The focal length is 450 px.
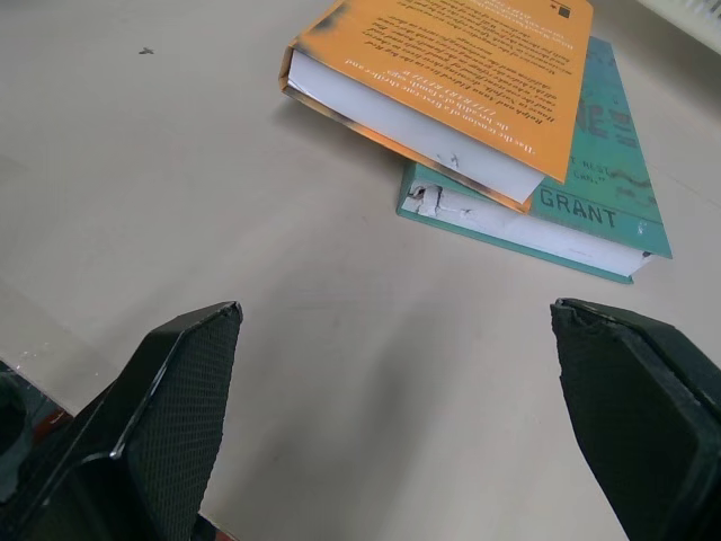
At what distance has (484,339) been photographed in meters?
0.226

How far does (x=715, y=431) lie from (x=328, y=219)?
20.1cm

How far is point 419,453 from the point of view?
18.2 cm

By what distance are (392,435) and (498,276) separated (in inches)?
4.59

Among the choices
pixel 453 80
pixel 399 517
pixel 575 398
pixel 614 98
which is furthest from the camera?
pixel 614 98

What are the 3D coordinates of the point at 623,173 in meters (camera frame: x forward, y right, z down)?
(0.297, 0.182, -0.066)

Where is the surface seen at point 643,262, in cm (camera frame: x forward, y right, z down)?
(27.3, 18.0, -0.5)

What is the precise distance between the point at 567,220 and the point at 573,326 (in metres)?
0.185

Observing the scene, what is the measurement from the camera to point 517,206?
24.7cm

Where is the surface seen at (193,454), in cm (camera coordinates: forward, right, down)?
(7.3, -2.7, 3.1)

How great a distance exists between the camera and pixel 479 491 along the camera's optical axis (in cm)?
17.7

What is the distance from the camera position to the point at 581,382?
0.283ft

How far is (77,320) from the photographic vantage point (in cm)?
18.1

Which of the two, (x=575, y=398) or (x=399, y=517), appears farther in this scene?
(x=399, y=517)

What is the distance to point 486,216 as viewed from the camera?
0.859ft

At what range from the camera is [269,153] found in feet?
0.850

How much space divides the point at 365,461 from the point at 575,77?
27.0 cm

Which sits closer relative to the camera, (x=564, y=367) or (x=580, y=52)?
(x=564, y=367)

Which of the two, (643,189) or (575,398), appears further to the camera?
(643,189)

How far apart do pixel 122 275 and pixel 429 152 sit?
0.165m

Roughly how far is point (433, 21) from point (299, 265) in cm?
17.3

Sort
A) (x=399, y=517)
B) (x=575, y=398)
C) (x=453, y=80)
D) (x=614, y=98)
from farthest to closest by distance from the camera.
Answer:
(x=614, y=98) > (x=453, y=80) > (x=399, y=517) > (x=575, y=398)

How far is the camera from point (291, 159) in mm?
261
